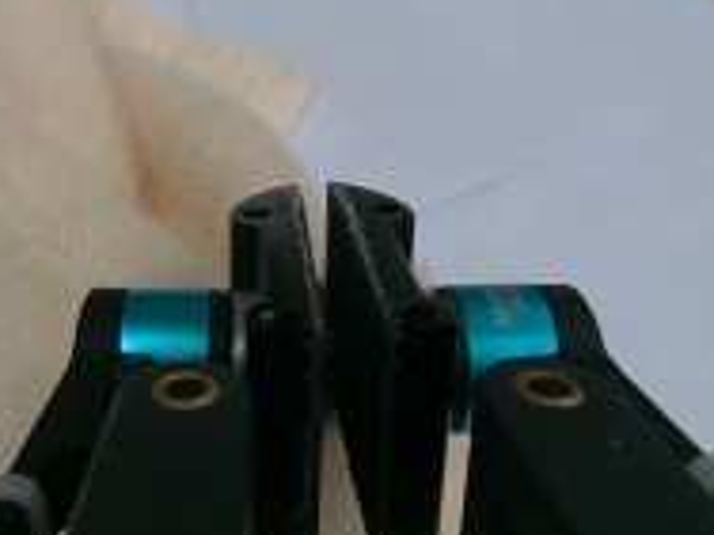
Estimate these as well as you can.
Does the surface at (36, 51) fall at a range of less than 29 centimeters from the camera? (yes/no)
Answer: Yes
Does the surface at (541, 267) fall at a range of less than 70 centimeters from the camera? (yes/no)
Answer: Yes
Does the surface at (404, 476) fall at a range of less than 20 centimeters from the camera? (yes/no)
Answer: Yes
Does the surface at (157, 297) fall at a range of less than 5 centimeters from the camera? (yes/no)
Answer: No
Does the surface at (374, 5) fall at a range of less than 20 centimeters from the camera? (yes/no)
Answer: No
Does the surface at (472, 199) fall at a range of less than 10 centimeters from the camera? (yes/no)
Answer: No
